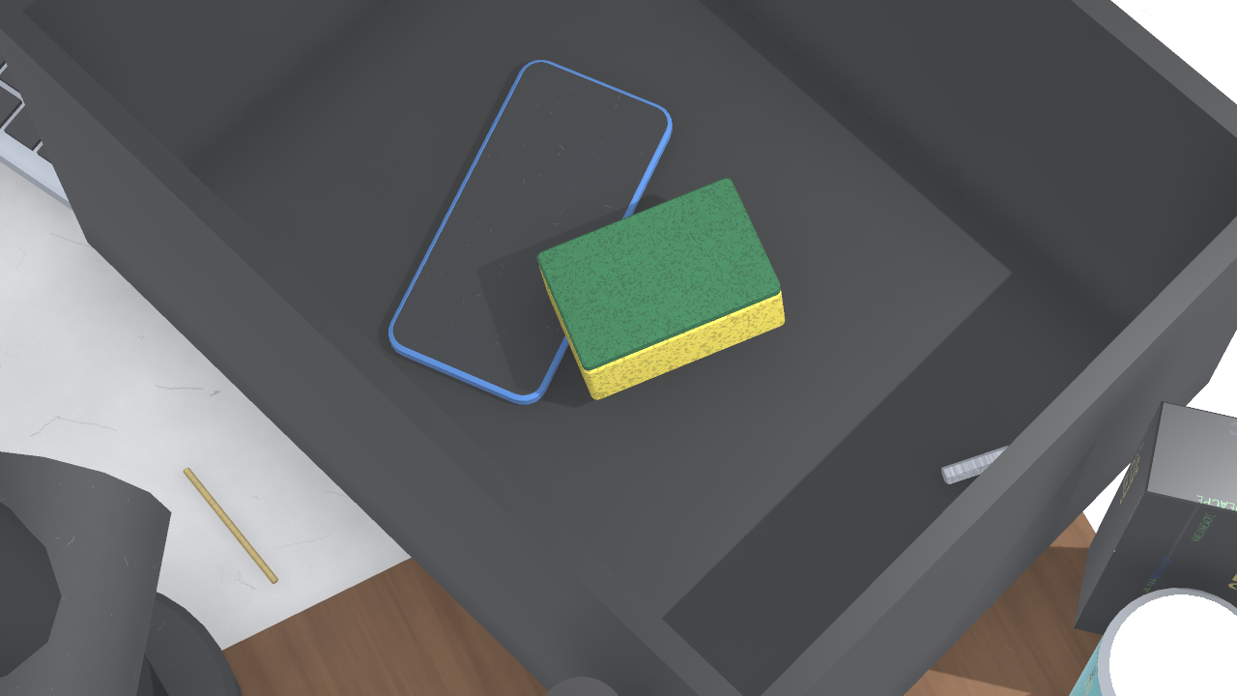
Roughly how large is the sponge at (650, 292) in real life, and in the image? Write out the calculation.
Actual size: about 9.1 cm
Endpoints: (562, 328), (762, 247)
Apparent size = sqrt((762 - 562)^2 + (328 - 247)^2) = 216 px
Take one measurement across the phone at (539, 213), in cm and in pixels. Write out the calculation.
Actual size: about 15.5 cm
Endpoints: (457, 378), (604, 83)
Apparent size = sqrt((604 - 457)^2 + (378 - 83)^2) = 330 px
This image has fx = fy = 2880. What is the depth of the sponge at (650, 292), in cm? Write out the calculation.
Depth = focal length * actual size / apparent size = 2880 * 9.1 / 216 = 121.3 cm
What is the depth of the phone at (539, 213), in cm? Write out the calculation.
Depth = focal length * actual size / apparent size = 2880 * 15.5 / 330 = 135.3 cm
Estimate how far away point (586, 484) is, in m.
1.240
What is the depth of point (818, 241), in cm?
128.0
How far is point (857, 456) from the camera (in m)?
1.244
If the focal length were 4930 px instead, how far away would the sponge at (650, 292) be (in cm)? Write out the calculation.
Depth = focal length * actual size / apparent size = 4930 * 9.1 / 216 = 207.7 cm
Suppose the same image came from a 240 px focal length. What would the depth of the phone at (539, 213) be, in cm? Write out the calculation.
Depth = focal length * actual size / apparent size = 240 * 15.5 / 330 = 11.3 cm
